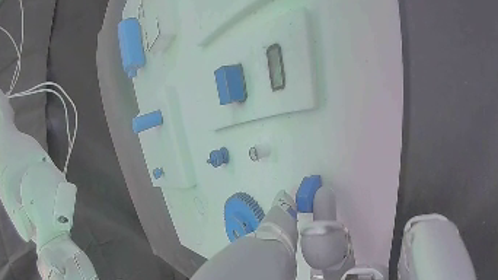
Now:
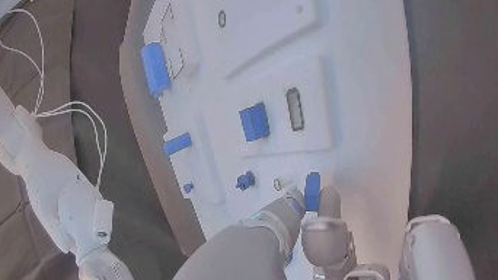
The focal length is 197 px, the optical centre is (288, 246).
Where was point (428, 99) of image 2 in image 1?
[420, 56]
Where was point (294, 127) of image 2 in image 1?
[274, 87]
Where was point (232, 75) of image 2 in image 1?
[209, 39]
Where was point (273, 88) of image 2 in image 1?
[252, 46]
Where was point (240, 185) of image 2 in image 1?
[213, 162]
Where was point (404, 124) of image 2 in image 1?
[395, 80]
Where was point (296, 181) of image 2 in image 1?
[275, 153]
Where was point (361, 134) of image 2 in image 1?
[348, 92]
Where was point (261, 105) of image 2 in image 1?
[238, 67]
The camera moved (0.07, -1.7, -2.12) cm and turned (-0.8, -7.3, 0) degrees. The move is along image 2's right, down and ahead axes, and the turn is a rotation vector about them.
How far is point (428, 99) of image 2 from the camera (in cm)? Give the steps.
In image 1: (420, 56)
Lens distortion: too large to triangulate
Depth by eye ~ 8.5 cm
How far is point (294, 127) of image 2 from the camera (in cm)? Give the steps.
In image 1: (274, 87)
Lens distortion: too large to triangulate
Depth by eye ~ 13.8 cm
